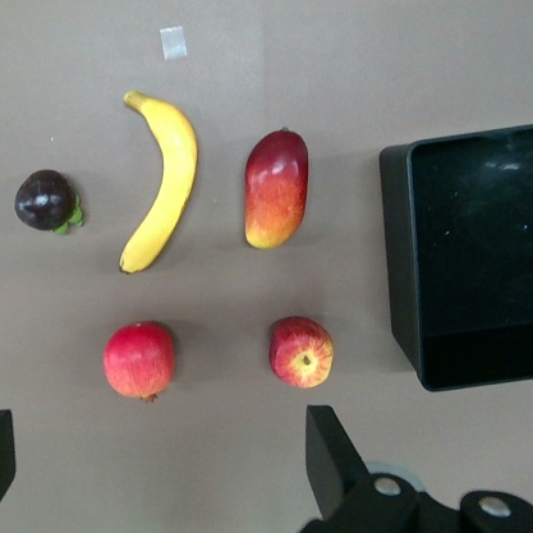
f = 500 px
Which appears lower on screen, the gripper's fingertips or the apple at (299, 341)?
In the camera image, the gripper's fingertips appear lower than the apple at (299, 341).
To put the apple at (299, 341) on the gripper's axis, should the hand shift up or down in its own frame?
You'd move down.
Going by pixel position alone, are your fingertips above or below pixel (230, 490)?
In the photo, the fingertips are above pixel (230, 490).
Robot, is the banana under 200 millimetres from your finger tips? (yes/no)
No.
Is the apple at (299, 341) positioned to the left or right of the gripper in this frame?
Right, I think.
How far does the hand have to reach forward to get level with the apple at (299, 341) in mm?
Still 337 millimetres.
